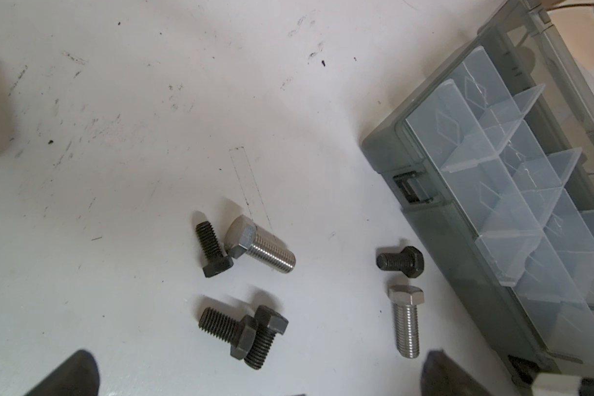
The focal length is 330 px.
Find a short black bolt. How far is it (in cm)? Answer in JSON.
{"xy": [406, 261], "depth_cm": 26.7}
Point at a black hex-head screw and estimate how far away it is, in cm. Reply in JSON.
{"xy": [270, 322], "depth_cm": 20.7}
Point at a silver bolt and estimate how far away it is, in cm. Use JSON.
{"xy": [406, 295], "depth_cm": 25.8}
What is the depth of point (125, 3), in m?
0.226
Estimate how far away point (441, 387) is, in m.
0.084
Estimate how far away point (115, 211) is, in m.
0.200
